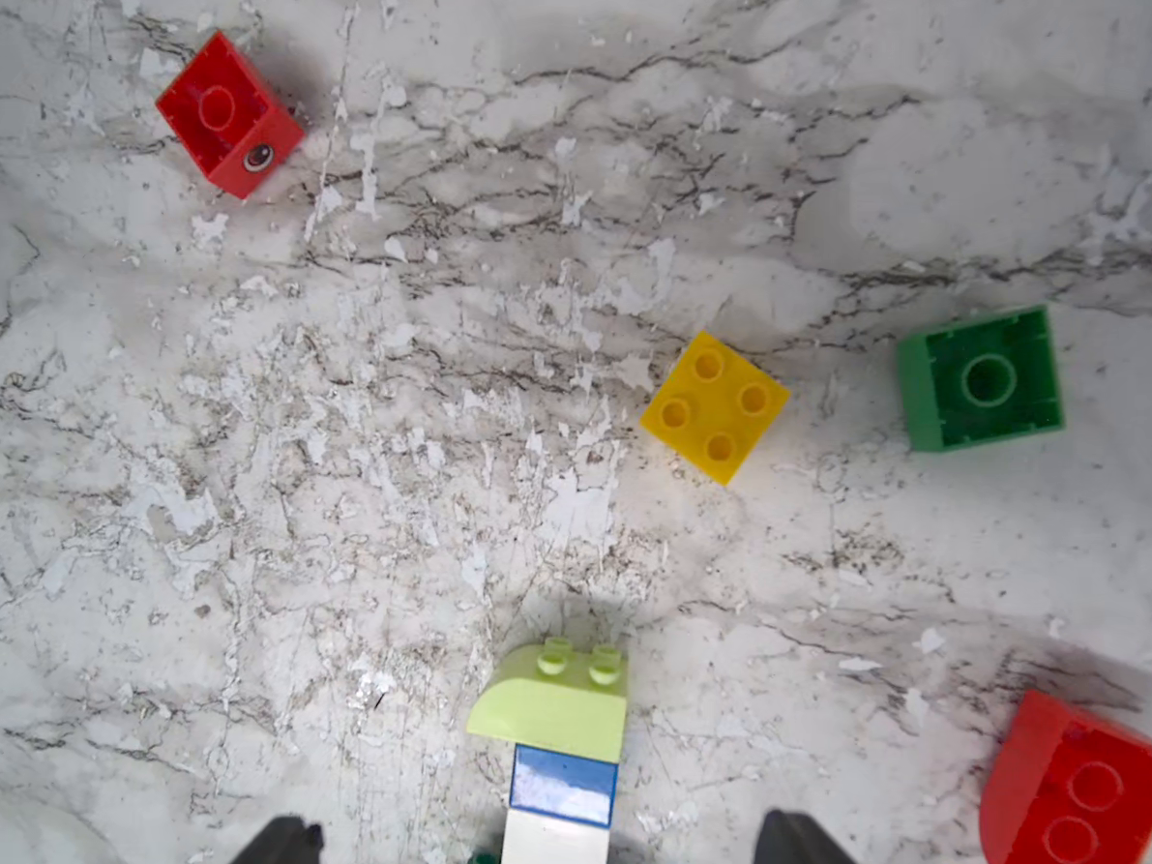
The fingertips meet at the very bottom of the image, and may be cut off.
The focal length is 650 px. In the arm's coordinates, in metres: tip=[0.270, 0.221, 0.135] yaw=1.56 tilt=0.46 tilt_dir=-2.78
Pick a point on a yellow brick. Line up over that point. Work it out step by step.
Yellow brick: at (715, 407)
Going straight down, the gripper lands at: (592, 633)
Gap right in the picture: about 0.037 m
Gap up in the picture: about 0.070 m
Picture right, in the arm's axes = (cos(yaw), sin(yaw)) = (cos(1.56), sin(1.56)) = (0.011, 1.000)
Picture up, in the arm's axes = (-sin(yaw), cos(yaw)) = (-1.000, 0.011)
Move = gap right * picture right + gap up * picture up = 0.037 * (0.011, 1.000) + 0.070 * (-1.000, 0.011) = (-0.070, 0.038) m
Goal = tip + move = (0.270, 0.221) + (-0.070, 0.038) = (0.200, 0.259) m
Distance to move = sqrt((-0.070)^2 + 0.038^2) = 0.080 m
Lined up to begin with (within 0.02 m)? 0.080 >= 0.02, so no
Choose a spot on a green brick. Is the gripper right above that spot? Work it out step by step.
Green brick: at (982, 381)
Going straight down, the gripper lands at: (592, 633)
Gap right in the picture: about 0.110 m
Gap up in the picture: about 0.076 m
Picture right, in the arm's axes = (cos(yaw), sin(yaw)) = (cos(1.56), sin(1.56)) = (0.011, 1.000)
Picture up, in the arm's axes = (-sin(yaw), cos(yaw)) = (-1.000, 0.011)
Move = gap right * picture right + gap up * picture up = 0.110 * (0.011, 1.000) + 0.076 * (-1.000, 0.011) = (-0.075, 0.111) m
Goal = tip + move = (0.270, 0.221) + (-0.075, 0.111) = (0.195, 0.332) m
Distance to move = sqrt((-0.075)^2 + 0.111^2) = 0.134 m
Lined up (within 0.02 m)? 0.134 >= 0.02, so no
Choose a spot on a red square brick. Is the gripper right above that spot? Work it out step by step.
Red square brick: at (229, 114)
Going straight down, the gripper lands at: (592, 633)
Gap right in the picture: about -0.121 m
Gap up in the picture: about 0.163 m
Picture right, in the arm's axes = (cos(yaw), sin(yaw)) = (cos(1.56), sin(1.56)) = (0.011, 1.000)
Picture up, in the arm's axes = (-sin(yaw), cos(yaw)) = (-1.000, 0.011)
Move = gap right * picture right + gap up * picture up = -0.121 * (0.011, 1.000) + 0.163 * (-1.000, 0.011) = (-0.164, -0.119) m
Goal = tip + move = (0.270, 0.221) + (-0.164, -0.119) = (0.106, 0.102) m
Distance to move = sqrt((-0.164)^2 + (-0.119)^2) = 0.203 m
Lined up (within 0.02 m)? 0.203 >= 0.02, so no
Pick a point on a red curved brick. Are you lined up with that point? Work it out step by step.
Red curved brick: at (1080, 802)
Going straight down, the gripper lands at: (592, 633)
Gap right in the picture: about 0.133 m
Gap up in the picture: about -0.031 m
Picture right, in the arm's axes = (cos(yaw), sin(yaw)) = (cos(1.56), sin(1.56)) = (0.011, 1.000)
Picture up, in the arm's axes = (-sin(yaw), cos(yaw)) = (-1.000, 0.011)
Move = gap right * picture right + gap up * picture up = 0.133 * (0.011, 1.000) + (-0.031) * (-1.000, 0.011) = (0.032, 0.133) m
Goal = tip + move = (0.270, 0.221) + (0.032, 0.133) = (0.302, 0.354) m
Distance to move = sqrt(0.032^2 + 0.133^2) = 0.137 m
Lined up (within 0.02 m)? 0.137 >= 0.02, so no
